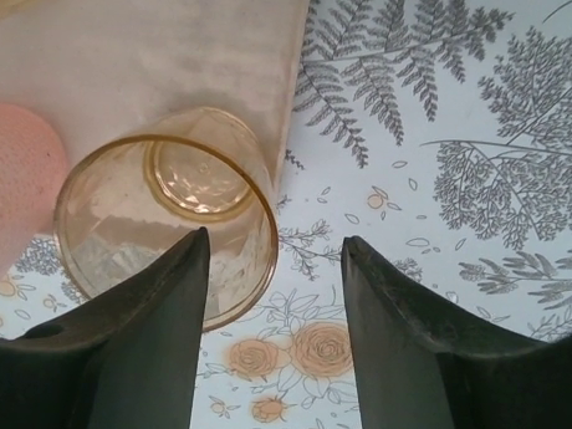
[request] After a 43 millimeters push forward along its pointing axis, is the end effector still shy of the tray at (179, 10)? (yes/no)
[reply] yes
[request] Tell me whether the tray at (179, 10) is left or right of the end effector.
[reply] left
